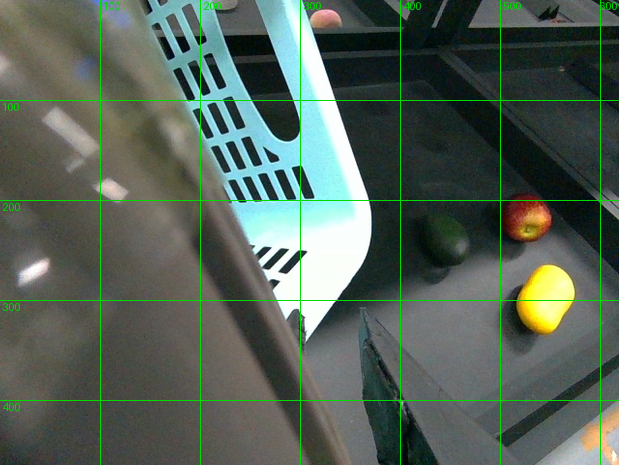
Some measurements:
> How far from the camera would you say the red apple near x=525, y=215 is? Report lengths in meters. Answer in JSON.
{"result_m": 0.620}
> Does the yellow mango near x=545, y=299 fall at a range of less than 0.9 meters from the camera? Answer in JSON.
{"result": true}
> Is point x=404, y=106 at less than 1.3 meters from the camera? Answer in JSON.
{"result": true}
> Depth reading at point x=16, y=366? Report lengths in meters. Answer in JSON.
{"result_m": 0.087}
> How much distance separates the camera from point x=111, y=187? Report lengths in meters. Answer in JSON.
{"result_m": 0.140}
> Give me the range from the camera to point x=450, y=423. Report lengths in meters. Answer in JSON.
{"result_m": 0.063}
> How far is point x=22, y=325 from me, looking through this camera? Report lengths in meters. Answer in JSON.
{"result_m": 0.093}
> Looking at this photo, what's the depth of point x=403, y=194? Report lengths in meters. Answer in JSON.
{"result_m": 0.661}
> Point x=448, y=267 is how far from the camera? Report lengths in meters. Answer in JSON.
{"result_m": 0.583}
